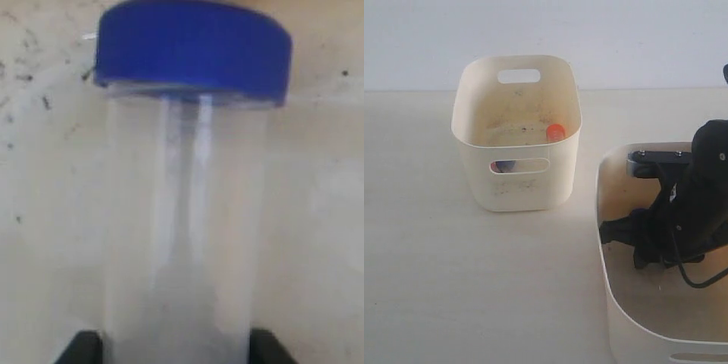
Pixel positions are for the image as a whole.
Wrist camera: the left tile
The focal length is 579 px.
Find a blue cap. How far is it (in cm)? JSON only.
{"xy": [191, 49], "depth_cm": 8.1}
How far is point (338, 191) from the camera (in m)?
0.118
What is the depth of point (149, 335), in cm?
10.0
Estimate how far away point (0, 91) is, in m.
0.121
